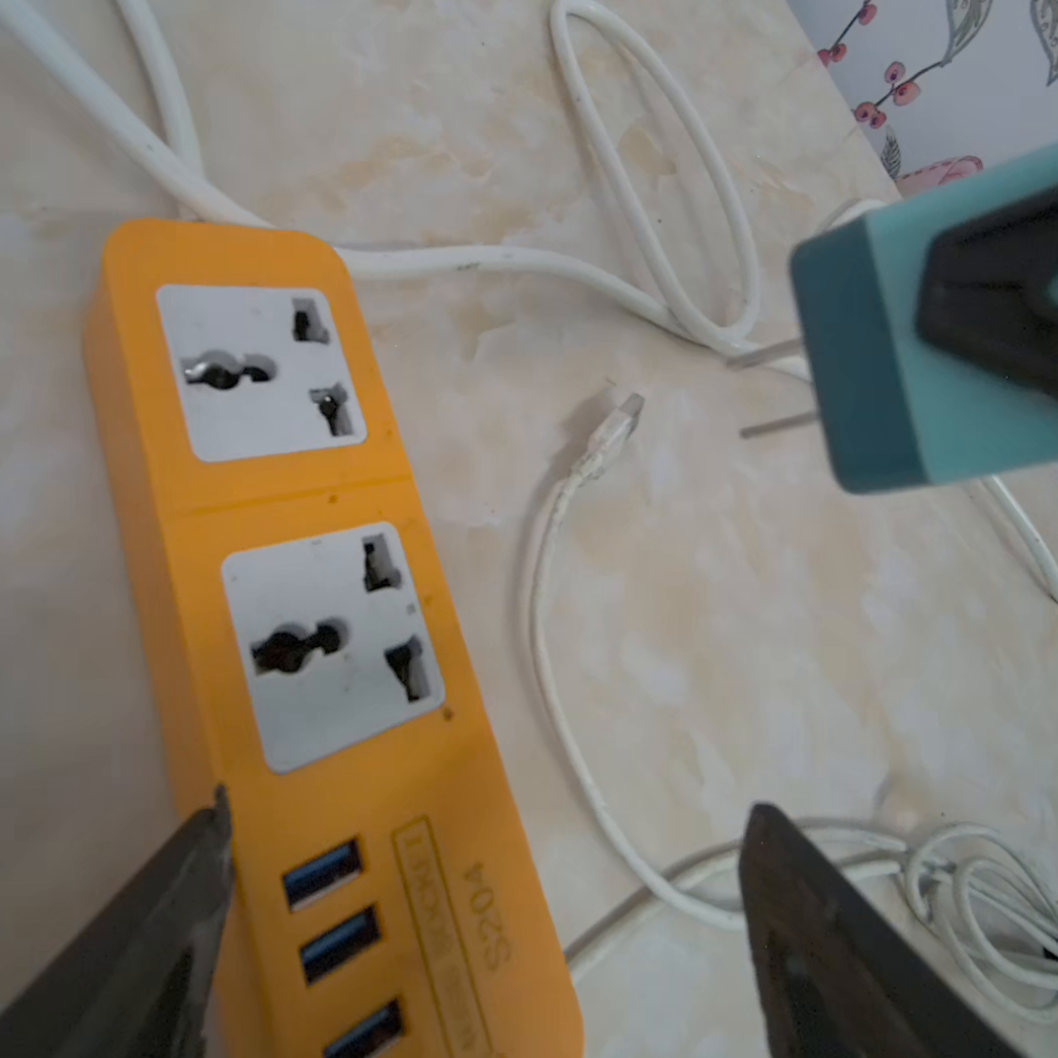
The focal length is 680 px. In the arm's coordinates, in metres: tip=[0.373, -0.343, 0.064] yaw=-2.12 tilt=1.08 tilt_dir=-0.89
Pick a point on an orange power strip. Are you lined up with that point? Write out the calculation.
Orange power strip: pixel (389, 968)
Spot straight below the gripper: (432, 849)
Offset right in the picture ≈ -0.006 m
Offset up in the picture ≈ -0.014 m
Picture right, in the arm's axes = (cos(yaw), sin(yaw)) = (cos(-2.12), sin(-2.12)) = (-0.522, -0.853)
Picture up, in the arm's axes = (-sin(yaw), cos(yaw)) = (0.853, -0.522)
Move = offset right * picture right + offset up * picture up = -0.006 * (-0.522, -0.853) + (-0.014) * (0.853, -0.522) = (-0.009, 0.012) m
Target = tip + move = (0.373, -0.343) + (-0.009, 0.012) = (0.364, -0.331) m
Distance to move = sqrt((-0.009)^2 + 0.012^2) = 0.015 m
Lined up (within 0.02 m)? 0.015 < 0.02, so yes
